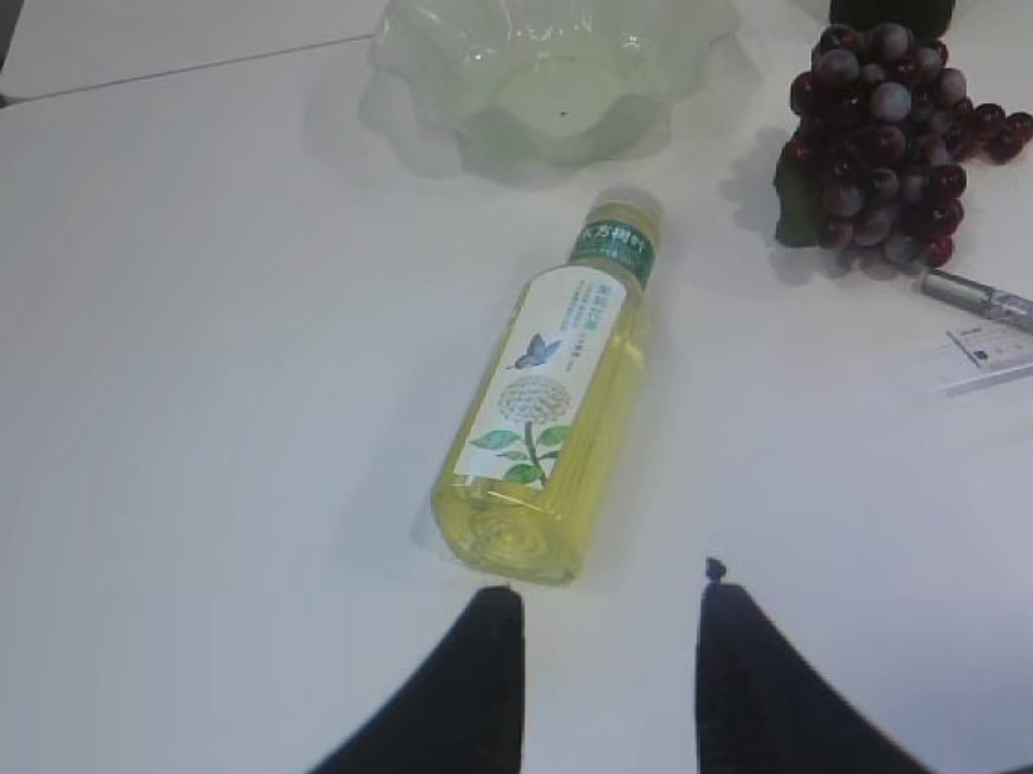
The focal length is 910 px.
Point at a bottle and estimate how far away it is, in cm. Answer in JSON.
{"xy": [523, 479], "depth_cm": 34.5}
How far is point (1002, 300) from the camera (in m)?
0.448
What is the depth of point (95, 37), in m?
0.687
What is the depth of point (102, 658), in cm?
37.8
